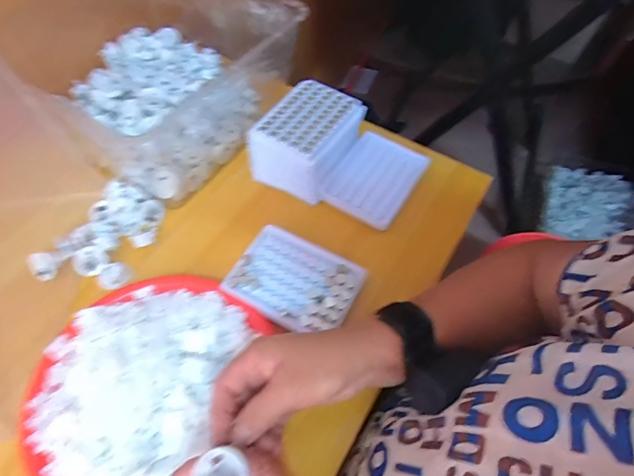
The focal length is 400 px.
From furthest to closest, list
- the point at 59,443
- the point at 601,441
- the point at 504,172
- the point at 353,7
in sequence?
the point at 353,7 > the point at 504,172 > the point at 59,443 > the point at 601,441

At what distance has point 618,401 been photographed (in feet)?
0.641

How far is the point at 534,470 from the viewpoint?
20.1 centimetres

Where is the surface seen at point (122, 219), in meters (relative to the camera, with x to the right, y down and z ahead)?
(-0.234, -0.022, 0.480)

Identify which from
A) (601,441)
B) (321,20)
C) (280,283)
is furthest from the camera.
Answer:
(321,20)

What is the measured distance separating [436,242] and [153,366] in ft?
1.153

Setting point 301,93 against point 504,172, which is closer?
point 301,93

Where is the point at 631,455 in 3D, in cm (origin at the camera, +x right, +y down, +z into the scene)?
(14.0, 9.7, 18.1)

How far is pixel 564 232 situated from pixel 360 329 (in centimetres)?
90.5

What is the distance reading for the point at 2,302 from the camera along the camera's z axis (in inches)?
16.77

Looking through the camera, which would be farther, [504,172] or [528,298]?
[504,172]

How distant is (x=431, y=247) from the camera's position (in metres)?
0.512

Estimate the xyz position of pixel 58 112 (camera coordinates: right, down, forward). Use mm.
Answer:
(-269, -130, 416)

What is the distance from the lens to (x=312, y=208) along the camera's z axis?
0.525 meters

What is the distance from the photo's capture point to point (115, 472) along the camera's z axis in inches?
13.12

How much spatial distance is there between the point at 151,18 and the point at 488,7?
2.844 feet

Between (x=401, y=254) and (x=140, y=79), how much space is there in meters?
0.424

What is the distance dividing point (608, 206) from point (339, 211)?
2.788 feet

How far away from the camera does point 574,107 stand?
133.9 centimetres

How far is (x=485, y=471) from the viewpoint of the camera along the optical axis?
21.8cm

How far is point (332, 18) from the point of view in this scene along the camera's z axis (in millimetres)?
1434

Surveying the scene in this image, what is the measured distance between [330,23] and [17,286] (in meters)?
1.375

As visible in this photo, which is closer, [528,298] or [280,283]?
[528,298]
